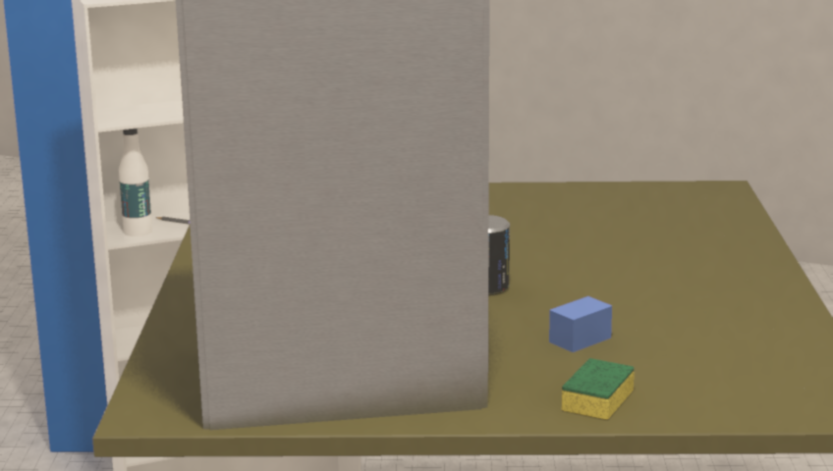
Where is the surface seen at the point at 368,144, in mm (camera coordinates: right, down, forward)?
(-58, -111, 1871)

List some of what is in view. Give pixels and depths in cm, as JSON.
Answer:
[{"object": "block", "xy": [580, 324], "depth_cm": 217.7}]

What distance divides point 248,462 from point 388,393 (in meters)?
1.68

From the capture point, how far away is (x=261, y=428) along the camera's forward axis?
1972 millimetres

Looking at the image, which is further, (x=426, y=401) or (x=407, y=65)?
(x=426, y=401)

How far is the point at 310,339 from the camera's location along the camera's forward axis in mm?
1946

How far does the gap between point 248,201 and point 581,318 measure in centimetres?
55.5

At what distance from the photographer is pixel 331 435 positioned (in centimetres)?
195.1

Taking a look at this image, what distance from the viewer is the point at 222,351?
1.93m

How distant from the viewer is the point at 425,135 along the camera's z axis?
1.88 m

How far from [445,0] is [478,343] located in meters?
0.45

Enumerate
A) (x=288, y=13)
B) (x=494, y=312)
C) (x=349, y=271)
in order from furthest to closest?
(x=494, y=312) > (x=349, y=271) > (x=288, y=13)

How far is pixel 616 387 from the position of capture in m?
1.99

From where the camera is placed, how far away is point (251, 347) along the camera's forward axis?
6.360 feet

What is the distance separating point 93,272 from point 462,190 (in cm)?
201.6

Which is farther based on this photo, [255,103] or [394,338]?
[394,338]

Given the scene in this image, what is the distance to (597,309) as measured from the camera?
219.9 cm

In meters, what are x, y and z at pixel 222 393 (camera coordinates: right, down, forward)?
(-0.247, 0.202, 1.954)
